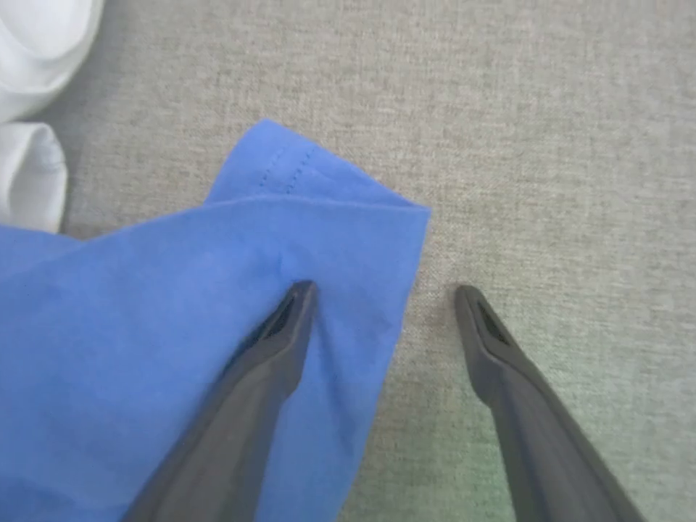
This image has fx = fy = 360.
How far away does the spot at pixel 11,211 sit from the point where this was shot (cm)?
9.7 cm
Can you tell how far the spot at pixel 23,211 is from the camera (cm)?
10.0 cm
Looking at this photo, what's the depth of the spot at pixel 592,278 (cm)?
8.9 cm
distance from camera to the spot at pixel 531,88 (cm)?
9.6 cm
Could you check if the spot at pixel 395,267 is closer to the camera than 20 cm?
yes
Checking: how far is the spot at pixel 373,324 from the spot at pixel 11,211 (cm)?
10.1 cm
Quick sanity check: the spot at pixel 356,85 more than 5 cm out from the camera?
yes
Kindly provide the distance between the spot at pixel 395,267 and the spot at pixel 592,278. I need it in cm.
5.2 cm
